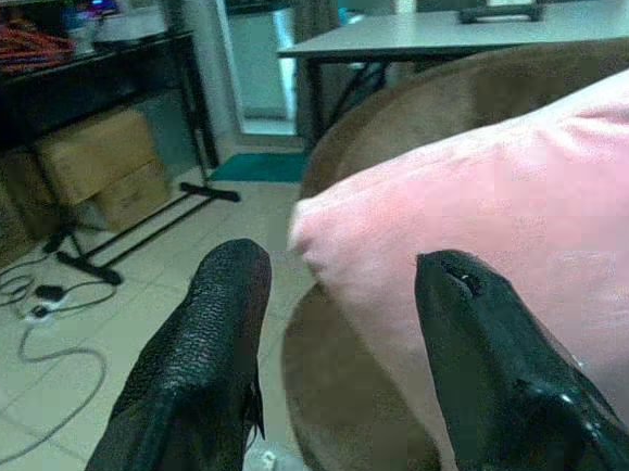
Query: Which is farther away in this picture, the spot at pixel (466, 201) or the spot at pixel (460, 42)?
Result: spot at pixel (460, 42)
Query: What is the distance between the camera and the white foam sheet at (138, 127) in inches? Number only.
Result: Not visible
